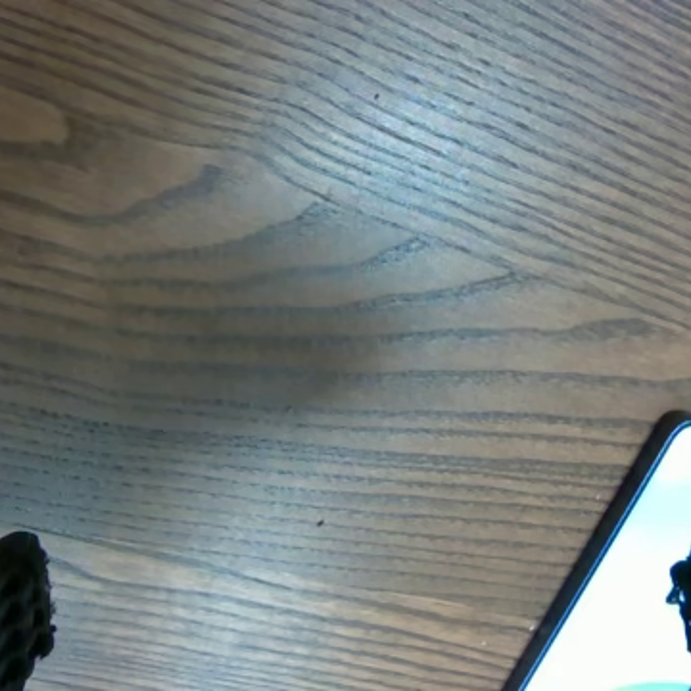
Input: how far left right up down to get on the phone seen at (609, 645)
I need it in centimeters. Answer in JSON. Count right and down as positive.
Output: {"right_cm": 10.1, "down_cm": 13.8}
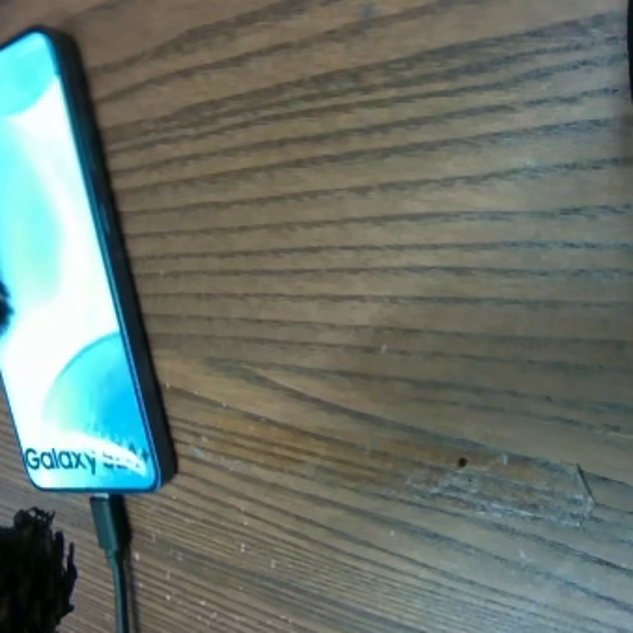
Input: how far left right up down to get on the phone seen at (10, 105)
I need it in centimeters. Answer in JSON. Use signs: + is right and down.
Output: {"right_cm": -12.4, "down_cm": -5.7}
